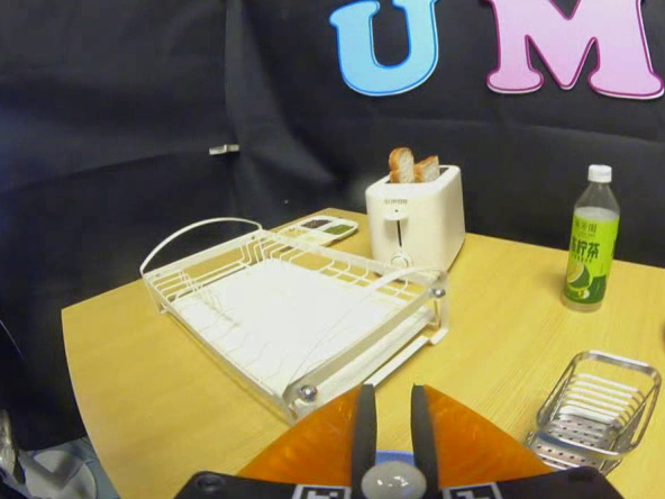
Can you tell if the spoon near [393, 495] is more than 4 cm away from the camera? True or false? True.
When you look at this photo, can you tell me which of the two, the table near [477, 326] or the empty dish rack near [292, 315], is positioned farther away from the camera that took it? Farther: the empty dish rack
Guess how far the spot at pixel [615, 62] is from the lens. Maybe 42 cm.
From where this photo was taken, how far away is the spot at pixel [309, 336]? Looks like 46 cm.
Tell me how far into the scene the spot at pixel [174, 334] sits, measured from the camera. About 52 cm from the camera.
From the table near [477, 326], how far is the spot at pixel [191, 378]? Best guess: 37 cm.
